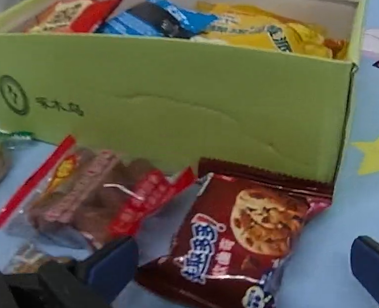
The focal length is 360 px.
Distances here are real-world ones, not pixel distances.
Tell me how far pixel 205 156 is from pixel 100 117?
0.071 m

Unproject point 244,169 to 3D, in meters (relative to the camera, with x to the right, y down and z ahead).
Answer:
(0.028, 0.008, 0.187)

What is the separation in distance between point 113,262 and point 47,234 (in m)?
0.081

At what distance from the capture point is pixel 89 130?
0.235 m

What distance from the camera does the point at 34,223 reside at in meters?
0.190

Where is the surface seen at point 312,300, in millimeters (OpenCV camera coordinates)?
(55, 68, 155)

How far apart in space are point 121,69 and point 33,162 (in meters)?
0.119

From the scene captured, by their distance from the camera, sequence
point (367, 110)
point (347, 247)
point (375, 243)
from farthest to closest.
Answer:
point (367, 110) → point (347, 247) → point (375, 243)

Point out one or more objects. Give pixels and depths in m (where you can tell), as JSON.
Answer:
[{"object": "box", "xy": [168, 109], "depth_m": 0.190}, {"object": "cookie pack", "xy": [238, 247], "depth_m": 0.152}, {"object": "small brown snack packet", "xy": [33, 260]}]

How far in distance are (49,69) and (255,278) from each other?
0.560 feet

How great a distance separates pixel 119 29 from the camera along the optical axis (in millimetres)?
237

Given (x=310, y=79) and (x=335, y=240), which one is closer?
(x=310, y=79)

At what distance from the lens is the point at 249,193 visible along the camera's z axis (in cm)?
17.5

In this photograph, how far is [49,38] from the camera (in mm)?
198

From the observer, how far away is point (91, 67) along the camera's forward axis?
197 millimetres

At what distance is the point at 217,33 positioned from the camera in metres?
0.206

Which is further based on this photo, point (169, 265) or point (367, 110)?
point (367, 110)

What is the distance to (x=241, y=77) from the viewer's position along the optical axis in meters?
0.158
